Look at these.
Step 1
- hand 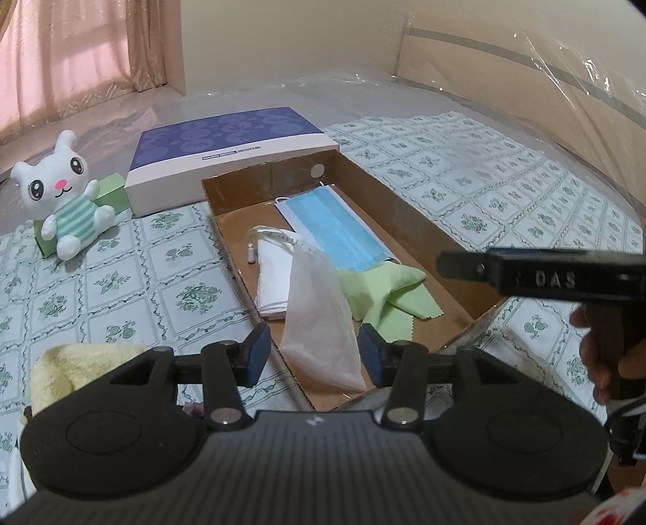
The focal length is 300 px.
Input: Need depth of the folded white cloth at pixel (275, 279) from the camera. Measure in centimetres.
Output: 30.1 centimetres.
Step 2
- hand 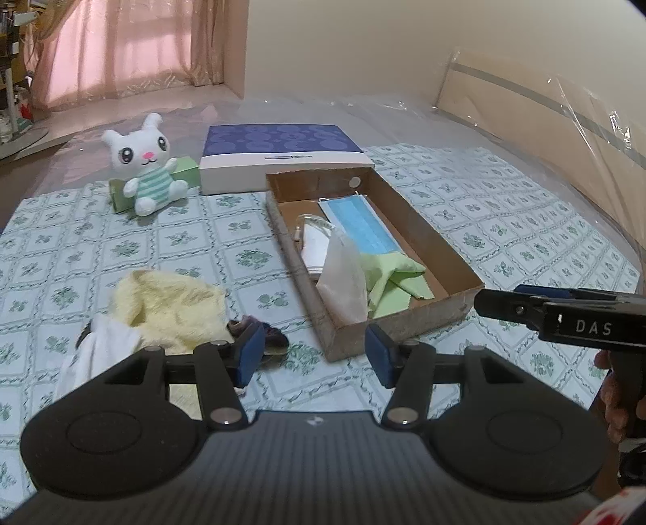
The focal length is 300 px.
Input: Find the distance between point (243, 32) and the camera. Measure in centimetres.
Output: 106.8 centimetres.
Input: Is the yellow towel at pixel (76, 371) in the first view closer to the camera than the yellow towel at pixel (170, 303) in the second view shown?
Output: Yes.
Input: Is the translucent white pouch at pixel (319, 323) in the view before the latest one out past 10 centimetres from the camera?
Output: Yes.
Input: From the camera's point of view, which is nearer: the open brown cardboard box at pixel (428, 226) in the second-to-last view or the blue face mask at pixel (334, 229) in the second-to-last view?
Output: The open brown cardboard box.
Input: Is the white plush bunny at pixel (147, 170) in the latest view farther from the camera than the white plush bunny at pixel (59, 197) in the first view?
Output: Yes.
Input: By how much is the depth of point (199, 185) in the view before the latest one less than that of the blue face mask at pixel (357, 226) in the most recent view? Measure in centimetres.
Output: 8.3 centimetres.
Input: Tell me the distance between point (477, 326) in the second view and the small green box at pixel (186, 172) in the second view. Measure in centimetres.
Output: 58.3 centimetres.
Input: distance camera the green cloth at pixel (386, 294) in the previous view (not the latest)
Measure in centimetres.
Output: 26.4 centimetres.
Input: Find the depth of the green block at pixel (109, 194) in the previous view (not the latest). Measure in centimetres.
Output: 39.7 centimetres.
